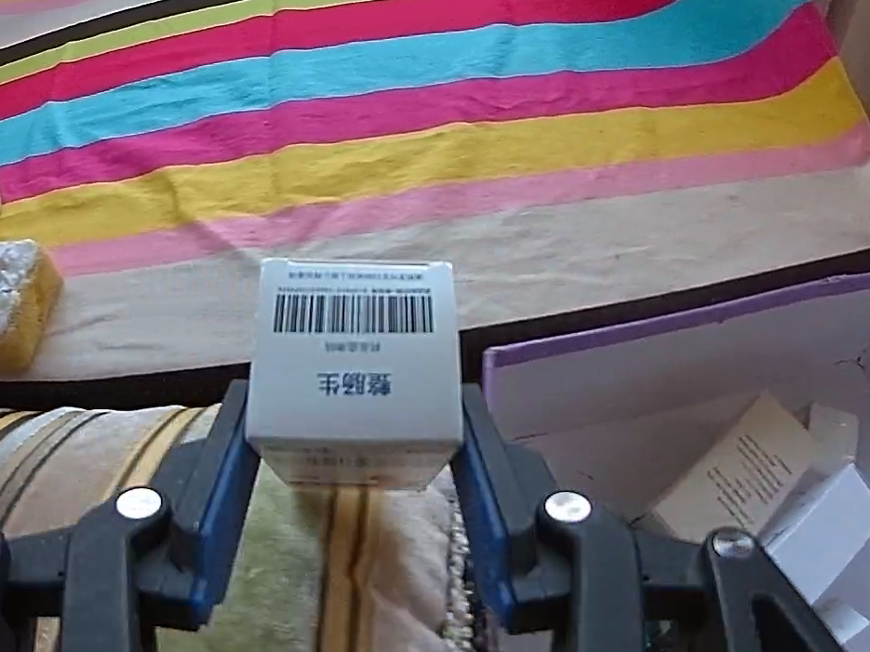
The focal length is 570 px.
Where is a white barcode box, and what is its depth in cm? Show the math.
Location: (355, 371)
Edge pixels: (250, 372), (459, 376)
Span in pixels = √((459 − 250)² + (376 − 372)²) = 209 px
Real span ≈ 3.8 cm
Distance = focal length × real span ÷ span in pixels = 570 × 3.8 ÷ 209 = 10.4 cm
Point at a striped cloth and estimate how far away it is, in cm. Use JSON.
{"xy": [521, 39], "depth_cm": 36.0}
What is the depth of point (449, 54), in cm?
35.4
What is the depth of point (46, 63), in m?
0.433
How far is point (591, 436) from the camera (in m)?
0.288
